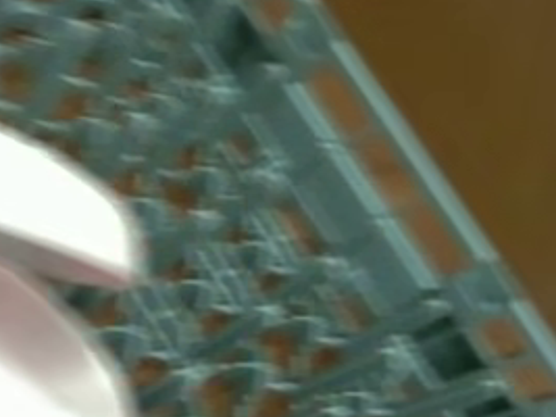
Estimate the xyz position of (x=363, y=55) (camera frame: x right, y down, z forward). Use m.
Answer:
(0.074, -0.133, 0.598)

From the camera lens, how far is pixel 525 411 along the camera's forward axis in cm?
42.5

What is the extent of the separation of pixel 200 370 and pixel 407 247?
16.2 centimetres

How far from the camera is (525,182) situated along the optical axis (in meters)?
0.547

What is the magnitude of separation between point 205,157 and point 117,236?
23.8 centimetres

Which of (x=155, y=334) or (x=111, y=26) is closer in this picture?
(x=155, y=334)

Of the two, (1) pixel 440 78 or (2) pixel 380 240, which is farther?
(1) pixel 440 78

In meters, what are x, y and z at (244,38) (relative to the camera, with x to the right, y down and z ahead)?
(-0.022, -0.112, 0.448)

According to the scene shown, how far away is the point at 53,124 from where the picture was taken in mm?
368

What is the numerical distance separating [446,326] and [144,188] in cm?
20.9

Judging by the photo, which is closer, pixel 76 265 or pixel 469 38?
pixel 76 265

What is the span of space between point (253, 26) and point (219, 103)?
0.054m

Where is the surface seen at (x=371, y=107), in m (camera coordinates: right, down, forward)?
(0.055, -0.060, 0.409)

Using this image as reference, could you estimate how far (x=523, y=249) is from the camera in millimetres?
568

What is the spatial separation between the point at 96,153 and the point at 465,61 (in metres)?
0.313

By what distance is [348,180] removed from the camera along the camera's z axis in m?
0.433

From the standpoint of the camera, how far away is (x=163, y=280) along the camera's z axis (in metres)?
0.353

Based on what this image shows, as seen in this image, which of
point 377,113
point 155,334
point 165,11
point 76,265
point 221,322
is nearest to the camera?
point 76,265

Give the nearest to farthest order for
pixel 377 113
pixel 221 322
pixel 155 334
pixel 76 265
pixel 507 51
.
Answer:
1. pixel 76 265
2. pixel 155 334
3. pixel 221 322
4. pixel 377 113
5. pixel 507 51

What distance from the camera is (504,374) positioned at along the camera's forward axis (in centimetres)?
42.2

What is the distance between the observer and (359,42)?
597 mm

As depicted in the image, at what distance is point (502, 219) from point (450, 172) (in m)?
0.058

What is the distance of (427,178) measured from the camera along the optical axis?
0.408m
